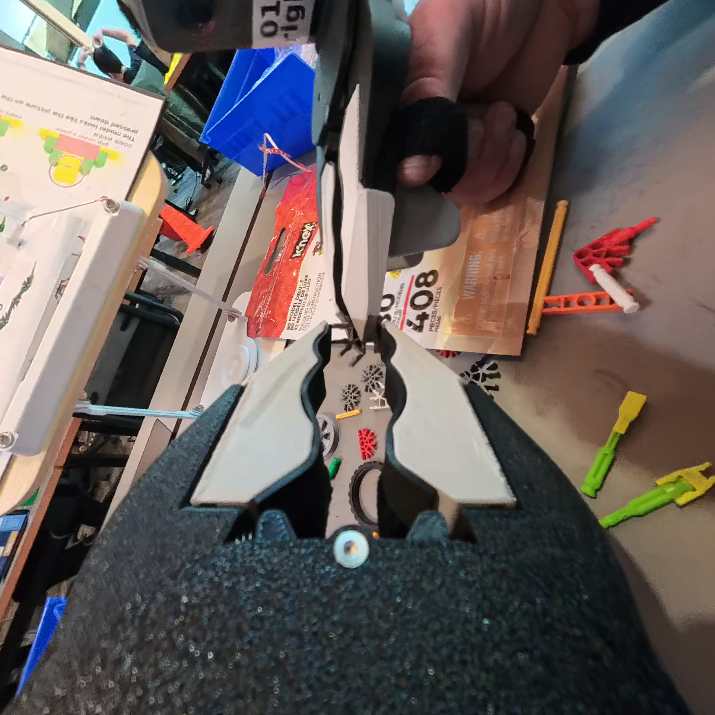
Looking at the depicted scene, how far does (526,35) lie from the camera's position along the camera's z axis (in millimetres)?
140

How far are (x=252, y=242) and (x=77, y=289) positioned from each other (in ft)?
0.982

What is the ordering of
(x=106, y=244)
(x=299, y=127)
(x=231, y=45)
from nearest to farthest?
1. (x=231, y=45)
2. (x=106, y=244)
3. (x=299, y=127)

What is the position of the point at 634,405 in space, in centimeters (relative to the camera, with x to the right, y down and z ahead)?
(12.3, 2.1, 13.3)

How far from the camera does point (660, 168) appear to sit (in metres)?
0.160

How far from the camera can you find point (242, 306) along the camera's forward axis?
1.419 feet

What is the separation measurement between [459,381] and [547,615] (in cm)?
6.1

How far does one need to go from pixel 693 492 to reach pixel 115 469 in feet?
12.014

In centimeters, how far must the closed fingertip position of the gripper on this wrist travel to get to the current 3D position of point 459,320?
8.0

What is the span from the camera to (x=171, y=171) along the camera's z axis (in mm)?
4887

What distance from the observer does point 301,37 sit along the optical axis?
6.07 inches

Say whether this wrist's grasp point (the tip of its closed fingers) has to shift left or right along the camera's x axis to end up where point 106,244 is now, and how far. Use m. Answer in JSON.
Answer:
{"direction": "left", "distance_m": 0.198}

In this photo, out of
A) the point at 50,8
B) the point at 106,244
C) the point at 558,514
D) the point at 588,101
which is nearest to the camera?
the point at 558,514

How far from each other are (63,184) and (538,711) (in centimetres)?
39.8

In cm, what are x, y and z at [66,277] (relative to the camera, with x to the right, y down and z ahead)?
(-22.8, -6.2, 23.4)

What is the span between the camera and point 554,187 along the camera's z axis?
0.194m

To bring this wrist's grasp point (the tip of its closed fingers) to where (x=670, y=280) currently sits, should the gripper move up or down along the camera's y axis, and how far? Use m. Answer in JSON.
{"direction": "up", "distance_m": 0.021}

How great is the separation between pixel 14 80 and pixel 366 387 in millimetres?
404

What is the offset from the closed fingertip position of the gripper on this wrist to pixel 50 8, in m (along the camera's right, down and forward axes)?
(-3.925, -4.452, 3.683)

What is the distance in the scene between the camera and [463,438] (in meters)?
0.076

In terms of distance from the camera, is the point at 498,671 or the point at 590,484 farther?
the point at 590,484

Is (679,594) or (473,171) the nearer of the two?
(679,594)

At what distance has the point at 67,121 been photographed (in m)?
0.261

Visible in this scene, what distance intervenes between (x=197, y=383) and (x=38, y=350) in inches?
9.85

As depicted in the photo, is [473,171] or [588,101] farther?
[588,101]

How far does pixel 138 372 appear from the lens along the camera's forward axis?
125.9cm

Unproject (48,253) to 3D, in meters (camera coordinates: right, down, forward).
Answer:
(-0.238, -0.081, 0.231)
